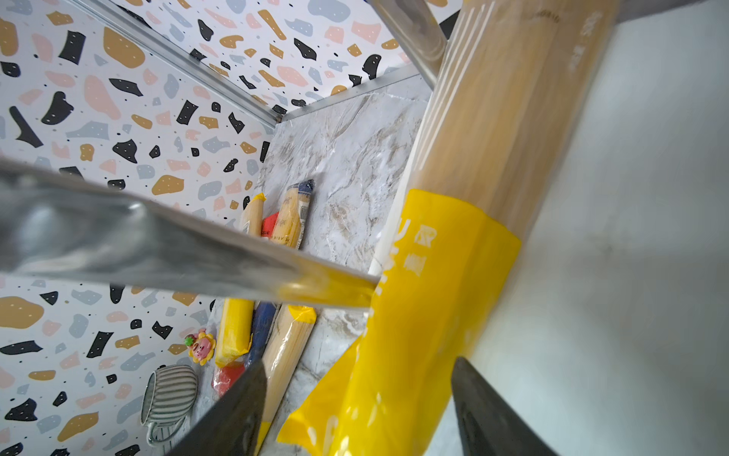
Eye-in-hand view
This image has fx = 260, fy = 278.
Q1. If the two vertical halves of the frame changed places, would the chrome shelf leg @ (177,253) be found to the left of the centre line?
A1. no

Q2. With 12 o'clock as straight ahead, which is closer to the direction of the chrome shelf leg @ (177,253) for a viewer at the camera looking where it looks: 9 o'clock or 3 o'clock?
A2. 9 o'clock

